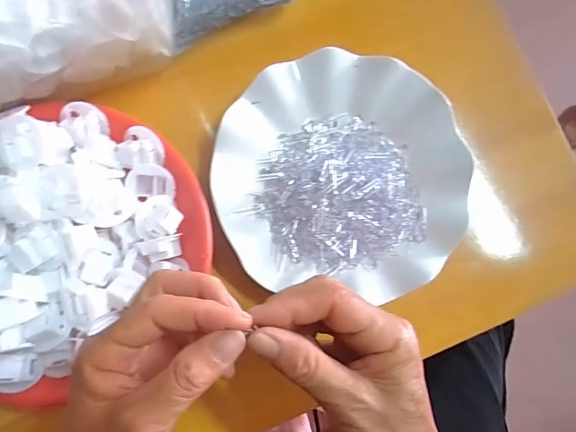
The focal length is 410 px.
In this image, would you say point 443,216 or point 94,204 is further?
point 443,216

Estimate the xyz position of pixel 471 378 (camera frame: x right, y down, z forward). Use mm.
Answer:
(208, 184, 469)

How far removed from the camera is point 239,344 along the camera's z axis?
0.191 meters

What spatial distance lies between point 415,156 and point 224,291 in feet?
0.609

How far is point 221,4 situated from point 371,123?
143mm

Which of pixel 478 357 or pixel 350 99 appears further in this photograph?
pixel 478 357

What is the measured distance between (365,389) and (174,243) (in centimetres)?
15.6

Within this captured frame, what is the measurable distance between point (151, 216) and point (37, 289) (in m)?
0.081

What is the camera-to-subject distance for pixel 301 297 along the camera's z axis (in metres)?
0.208

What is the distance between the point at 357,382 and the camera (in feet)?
0.657

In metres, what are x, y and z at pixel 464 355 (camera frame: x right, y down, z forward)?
(0.204, 0.161, 0.477)

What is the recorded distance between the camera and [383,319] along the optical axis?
0.209 metres

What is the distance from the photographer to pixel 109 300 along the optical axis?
0.257 metres

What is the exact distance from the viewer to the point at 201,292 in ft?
0.708

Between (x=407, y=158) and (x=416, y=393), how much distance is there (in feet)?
0.583

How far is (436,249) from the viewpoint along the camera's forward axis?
29.9 centimetres

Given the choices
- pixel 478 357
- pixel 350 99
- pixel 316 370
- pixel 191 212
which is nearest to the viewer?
pixel 316 370

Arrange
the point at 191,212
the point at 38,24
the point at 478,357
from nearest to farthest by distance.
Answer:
the point at 38,24 < the point at 191,212 < the point at 478,357

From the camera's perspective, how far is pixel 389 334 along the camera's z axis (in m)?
0.205

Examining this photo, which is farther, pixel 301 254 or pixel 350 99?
pixel 350 99

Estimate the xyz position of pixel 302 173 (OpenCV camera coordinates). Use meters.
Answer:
(0.011, -0.030, 0.299)

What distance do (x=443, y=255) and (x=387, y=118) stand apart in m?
0.111

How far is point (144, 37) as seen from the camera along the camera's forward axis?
0.286m
